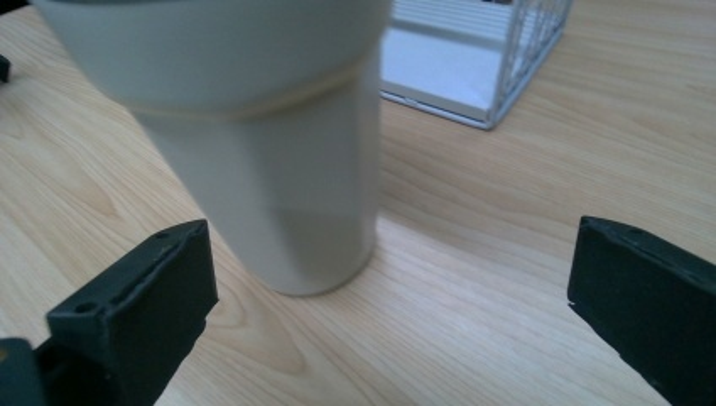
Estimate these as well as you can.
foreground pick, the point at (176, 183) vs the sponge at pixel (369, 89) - not found
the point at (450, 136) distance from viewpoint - 23.7 centimeters
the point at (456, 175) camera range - 21.6 centimeters
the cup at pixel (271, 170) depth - 10.9 centimeters
